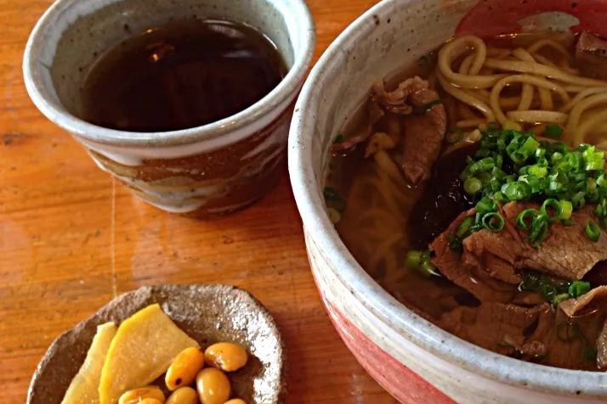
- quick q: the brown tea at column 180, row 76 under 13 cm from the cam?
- No
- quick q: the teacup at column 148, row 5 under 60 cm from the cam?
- Yes
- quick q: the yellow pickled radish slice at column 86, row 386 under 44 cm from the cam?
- Yes
